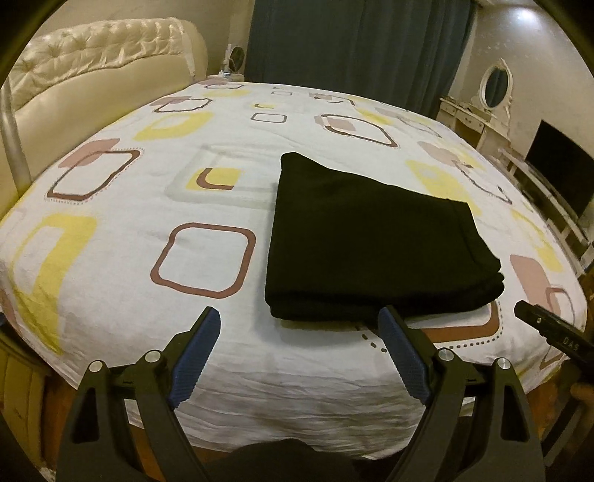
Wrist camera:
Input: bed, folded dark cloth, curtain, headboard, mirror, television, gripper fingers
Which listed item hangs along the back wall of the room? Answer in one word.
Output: Curtain
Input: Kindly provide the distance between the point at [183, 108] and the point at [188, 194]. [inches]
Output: 24.1 inches
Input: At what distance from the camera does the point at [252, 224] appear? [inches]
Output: 10.6 inches
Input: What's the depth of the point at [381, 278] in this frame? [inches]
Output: 7.2 inches
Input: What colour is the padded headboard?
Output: The padded headboard is cream.
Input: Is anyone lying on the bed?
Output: No, nobody is.
